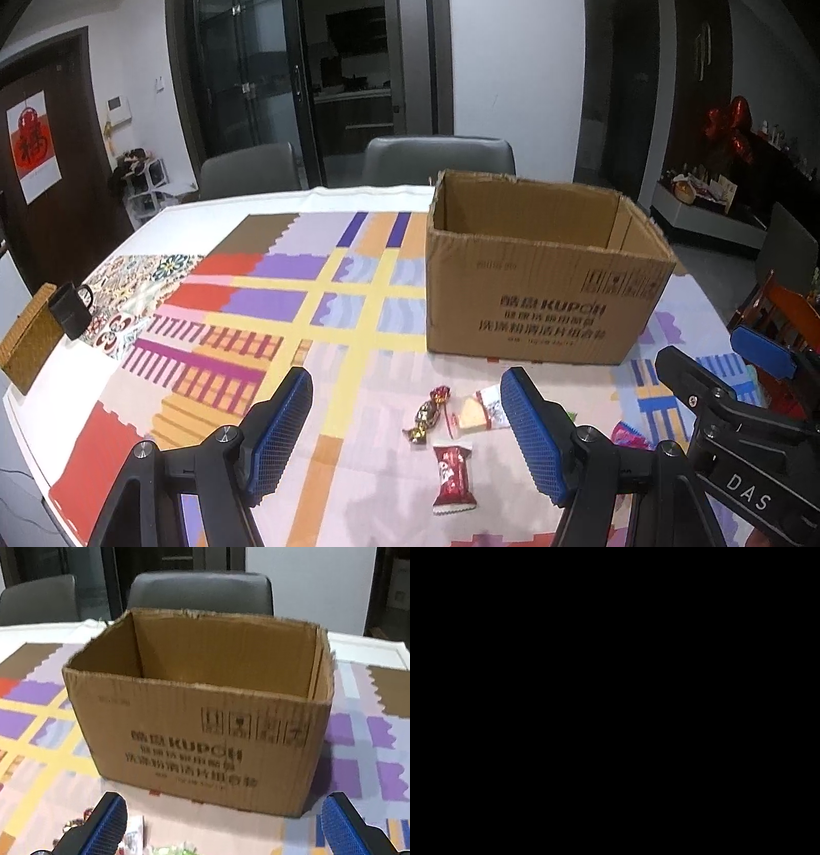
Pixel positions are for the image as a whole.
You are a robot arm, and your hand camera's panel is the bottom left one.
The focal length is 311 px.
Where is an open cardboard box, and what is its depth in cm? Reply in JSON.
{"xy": [205, 710], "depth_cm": 23.2}
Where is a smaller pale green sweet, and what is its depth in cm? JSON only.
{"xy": [165, 854], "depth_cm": 26.1}
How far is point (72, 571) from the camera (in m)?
1.58
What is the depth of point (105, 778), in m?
0.34
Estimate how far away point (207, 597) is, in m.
0.72
